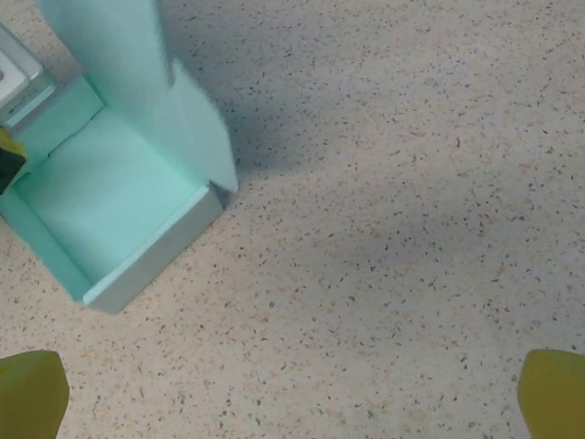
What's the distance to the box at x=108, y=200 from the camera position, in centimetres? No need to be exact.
34 centimetres
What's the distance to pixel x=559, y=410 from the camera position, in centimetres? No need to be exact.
8 centimetres
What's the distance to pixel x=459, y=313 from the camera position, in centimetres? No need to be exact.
27 centimetres
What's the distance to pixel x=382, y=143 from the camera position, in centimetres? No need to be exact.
33 centimetres
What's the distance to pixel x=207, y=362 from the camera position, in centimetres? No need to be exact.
28 centimetres
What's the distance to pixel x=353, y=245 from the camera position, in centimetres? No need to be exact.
30 centimetres
